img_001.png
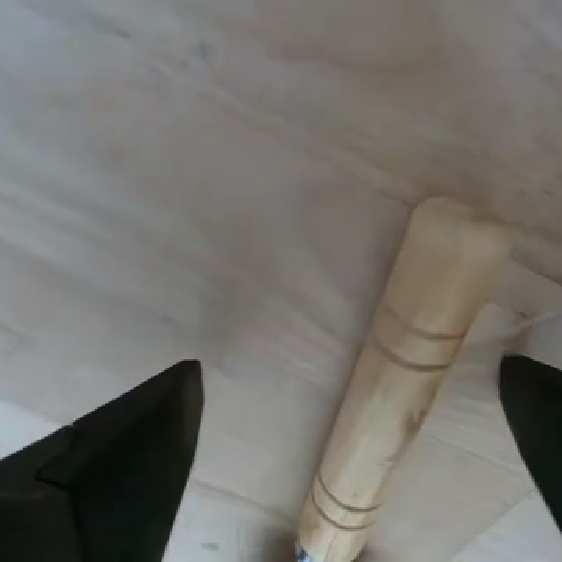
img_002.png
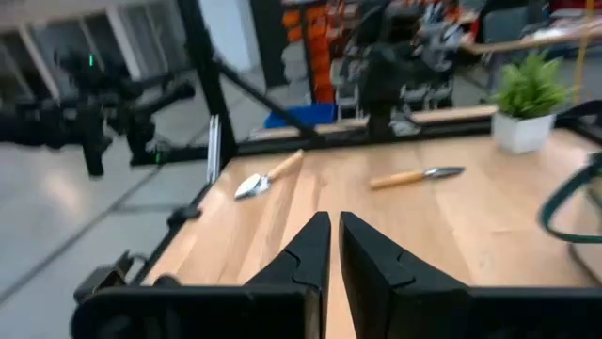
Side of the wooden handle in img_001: right.
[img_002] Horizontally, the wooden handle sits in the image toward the right.
